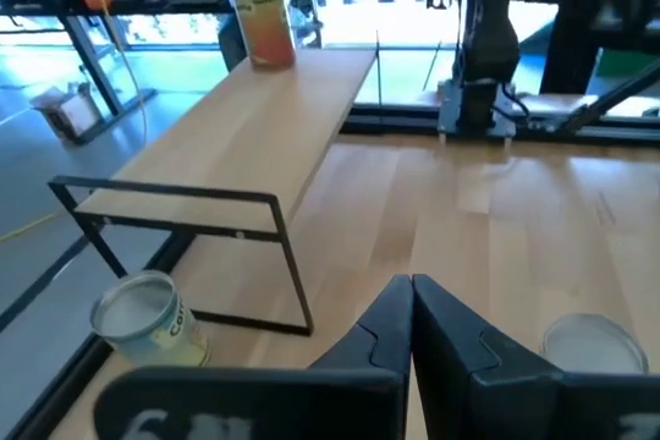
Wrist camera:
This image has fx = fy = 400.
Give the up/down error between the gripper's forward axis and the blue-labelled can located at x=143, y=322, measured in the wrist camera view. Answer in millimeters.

137 mm down

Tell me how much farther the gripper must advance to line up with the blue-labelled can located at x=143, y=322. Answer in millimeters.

~188 mm

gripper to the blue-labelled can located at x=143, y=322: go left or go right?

left

